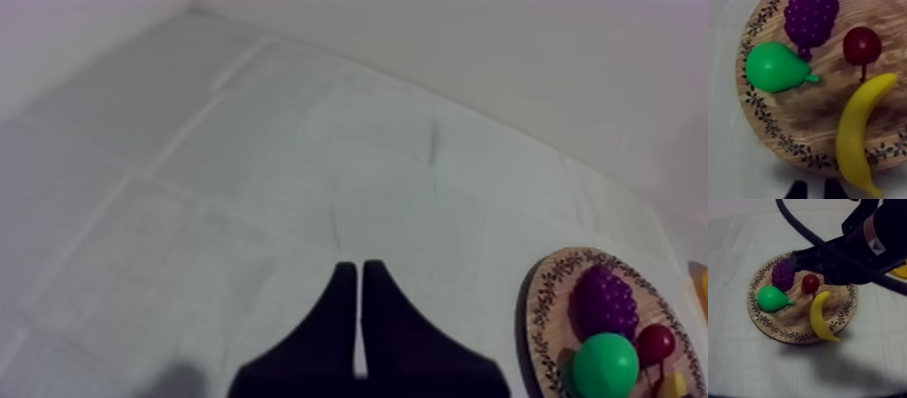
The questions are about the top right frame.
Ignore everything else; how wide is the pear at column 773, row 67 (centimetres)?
7.0 cm
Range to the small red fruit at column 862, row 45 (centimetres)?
31.2 cm.
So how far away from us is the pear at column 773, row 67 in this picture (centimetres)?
That's 32.2 cm.
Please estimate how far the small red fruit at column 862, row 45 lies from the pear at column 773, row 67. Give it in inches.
Best guess: 4.2 in.
